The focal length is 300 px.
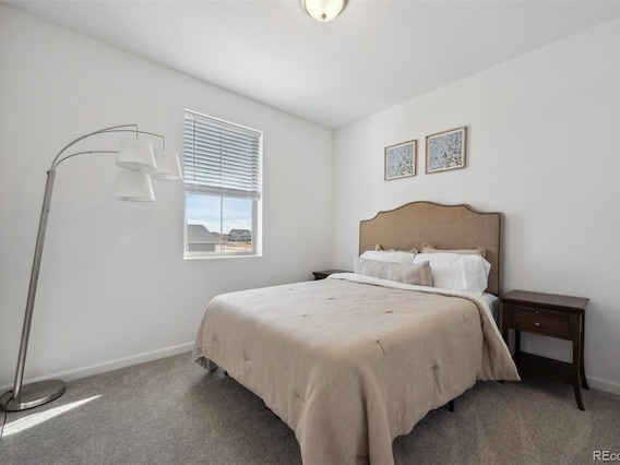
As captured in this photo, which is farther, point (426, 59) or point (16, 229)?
point (426, 59)

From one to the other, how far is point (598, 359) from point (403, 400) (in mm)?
1847

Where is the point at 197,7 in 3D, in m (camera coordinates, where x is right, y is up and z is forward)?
(-0.78, 1.56, 2.06)

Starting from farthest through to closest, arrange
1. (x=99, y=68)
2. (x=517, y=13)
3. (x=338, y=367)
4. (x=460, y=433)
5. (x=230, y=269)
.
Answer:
(x=230, y=269), (x=99, y=68), (x=517, y=13), (x=460, y=433), (x=338, y=367)

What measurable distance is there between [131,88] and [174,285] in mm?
1791

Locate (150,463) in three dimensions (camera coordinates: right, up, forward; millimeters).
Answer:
(-782, -1131, 1463)

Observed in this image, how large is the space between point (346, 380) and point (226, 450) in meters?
0.87

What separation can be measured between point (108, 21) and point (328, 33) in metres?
1.64

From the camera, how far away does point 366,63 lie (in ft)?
8.79

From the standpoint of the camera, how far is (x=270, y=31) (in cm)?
227

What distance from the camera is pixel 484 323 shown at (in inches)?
78.1

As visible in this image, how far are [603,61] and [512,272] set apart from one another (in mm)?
1709

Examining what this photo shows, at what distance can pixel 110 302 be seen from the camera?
2.49m

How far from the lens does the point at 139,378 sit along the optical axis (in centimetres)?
234

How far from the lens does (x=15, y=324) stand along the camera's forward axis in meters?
2.13

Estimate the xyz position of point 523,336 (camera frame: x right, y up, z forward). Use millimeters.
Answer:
(1785, -871, 2445)

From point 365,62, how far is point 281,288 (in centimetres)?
214

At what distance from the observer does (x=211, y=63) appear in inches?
107

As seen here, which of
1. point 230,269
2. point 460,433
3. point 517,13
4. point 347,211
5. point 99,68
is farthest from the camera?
point 347,211

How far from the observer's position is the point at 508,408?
1.90 m

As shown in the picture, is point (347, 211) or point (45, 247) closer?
point (45, 247)

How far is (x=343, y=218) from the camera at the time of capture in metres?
4.16

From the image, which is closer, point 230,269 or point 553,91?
point 553,91
